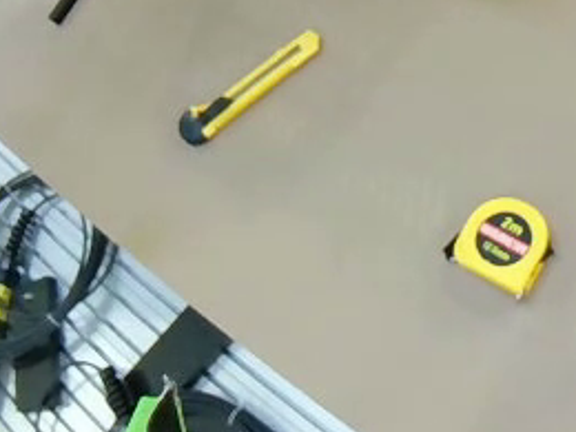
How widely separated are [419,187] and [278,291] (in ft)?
0.439

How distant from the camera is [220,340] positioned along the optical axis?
781 millimetres

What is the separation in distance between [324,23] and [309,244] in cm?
19.6

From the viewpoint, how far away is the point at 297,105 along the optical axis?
66.1 cm

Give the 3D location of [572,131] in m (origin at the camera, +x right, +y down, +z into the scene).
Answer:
(0.202, -0.059, 0.548)

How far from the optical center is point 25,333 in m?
0.868

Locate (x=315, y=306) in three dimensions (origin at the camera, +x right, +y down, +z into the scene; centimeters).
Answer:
(2.0, 6.8, 59.7)

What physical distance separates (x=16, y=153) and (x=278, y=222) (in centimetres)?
32.6

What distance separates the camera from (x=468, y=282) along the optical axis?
55.0 centimetres

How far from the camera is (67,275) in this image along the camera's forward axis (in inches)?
35.91

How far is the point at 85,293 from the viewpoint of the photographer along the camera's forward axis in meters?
0.860

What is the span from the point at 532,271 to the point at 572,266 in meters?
0.034

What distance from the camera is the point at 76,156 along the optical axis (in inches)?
29.86

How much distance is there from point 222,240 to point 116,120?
183 mm

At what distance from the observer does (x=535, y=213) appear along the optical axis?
1.702 ft

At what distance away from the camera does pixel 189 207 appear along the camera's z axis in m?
0.679

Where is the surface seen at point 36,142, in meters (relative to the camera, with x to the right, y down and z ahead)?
(-0.256, -0.071, 0.791)

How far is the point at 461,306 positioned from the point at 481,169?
0.102 metres
